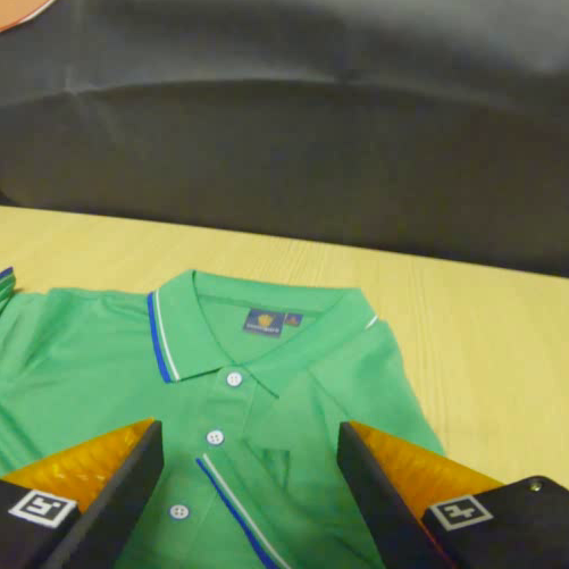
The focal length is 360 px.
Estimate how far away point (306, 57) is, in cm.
27.3
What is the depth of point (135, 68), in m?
0.309
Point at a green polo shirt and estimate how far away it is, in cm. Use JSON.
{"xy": [249, 360], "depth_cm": 23.6}
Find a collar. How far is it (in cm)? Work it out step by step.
Position in the image: (184, 341)
Endpoints: (150, 323), (347, 340)
Size in pixels = sqrt((347 - 150)**2 + (340 - 323)**2) = 198 px
Real size ~ 14.3 cm
Depth = focal length * real size / size in pixels = 360 * 14.3 / 198 = 26.0 cm
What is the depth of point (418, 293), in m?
0.305
